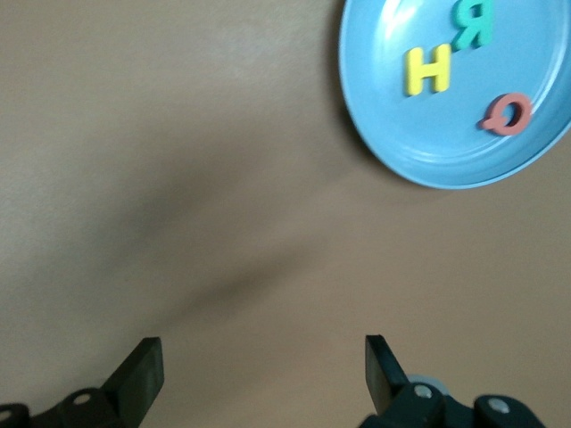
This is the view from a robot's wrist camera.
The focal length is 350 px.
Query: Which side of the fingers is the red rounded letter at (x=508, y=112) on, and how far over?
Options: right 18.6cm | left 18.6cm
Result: right 18.6cm
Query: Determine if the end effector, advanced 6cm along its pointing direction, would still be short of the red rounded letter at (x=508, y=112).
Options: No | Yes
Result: Yes
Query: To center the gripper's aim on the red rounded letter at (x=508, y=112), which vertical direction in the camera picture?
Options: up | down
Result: up
